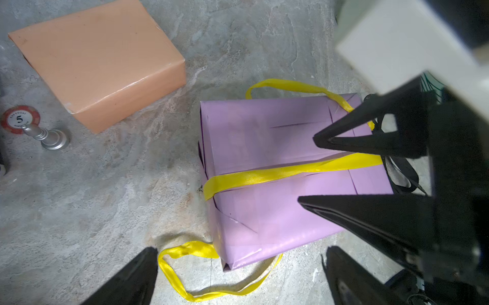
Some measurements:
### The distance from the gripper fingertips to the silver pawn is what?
Measured at the fingertips, my distance to the silver pawn is 297 millimeters.

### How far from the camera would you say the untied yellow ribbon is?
Seen from the camera, the untied yellow ribbon lies at a depth of 180 millimeters.

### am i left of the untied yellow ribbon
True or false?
True.

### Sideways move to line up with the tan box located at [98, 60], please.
The left-right offset of the tan box with respect to the end effector is 193 millimeters to the left.

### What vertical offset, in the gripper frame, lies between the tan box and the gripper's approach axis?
In the wrist view, the vertical jog that puts the tool tip in line with the tan box is 91 millimeters up.

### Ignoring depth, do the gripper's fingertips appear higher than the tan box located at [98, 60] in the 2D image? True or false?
False.

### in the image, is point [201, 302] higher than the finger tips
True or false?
False.

